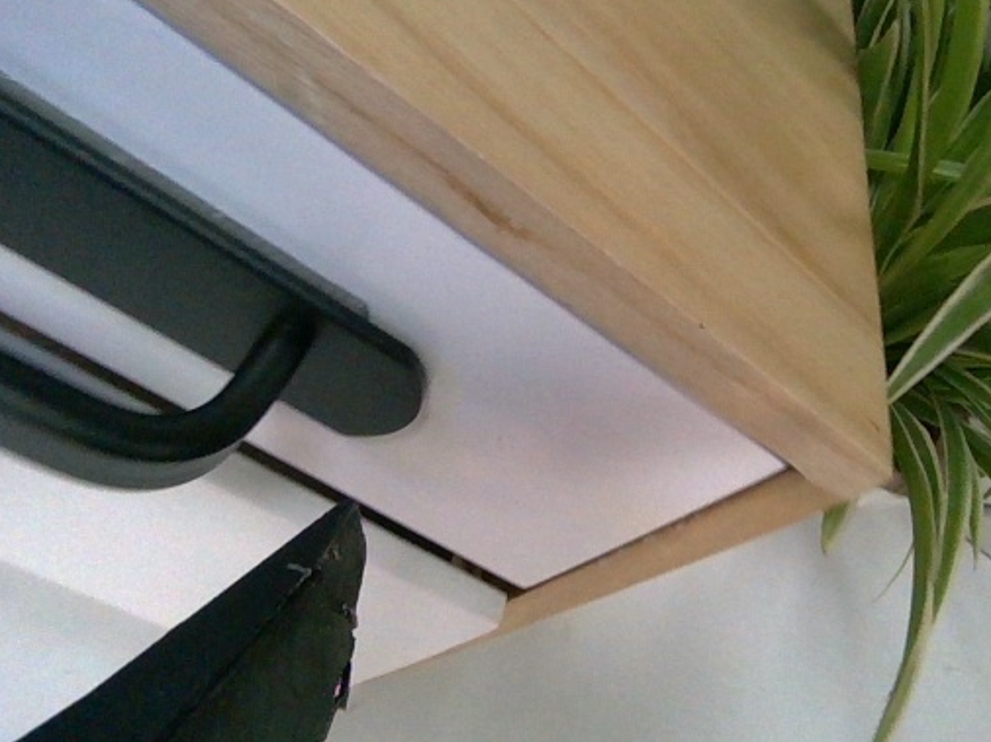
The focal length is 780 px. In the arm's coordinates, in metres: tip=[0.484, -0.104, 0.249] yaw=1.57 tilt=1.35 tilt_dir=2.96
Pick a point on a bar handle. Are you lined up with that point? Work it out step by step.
Bar handle: at (165, 288)
Going straight down, the gripper lands at: (667, 522)
Offset right in the picture: about -0.064 m
Offset up in the picture: about 0.030 m
Picture right, in the arm's axes = (cos(yaw), sin(yaw)) = (cos(1.57), sin(1.57)) = (0.001, 1.000)
Picture up, in the arm's axes = (-sin(yaw), cos(yaw)) = (-1.000, 0.001)
Move = offset right * picture right + offset up * picture up = -0.064 * (0.001, 1.000) + 0.030 * (-1.000, 0.001) = (-0.030, -0.064) m
New position = tip + move = (0.484, -0.104) + (-0.030, -0.064) = (0.454, -0.168) m
Length of the move = sqrt((-0.030)^2 + (-0.064)^2) = 0.071 m
Lined up (within 0.02 m)? 0.071 >= 0.02, so no
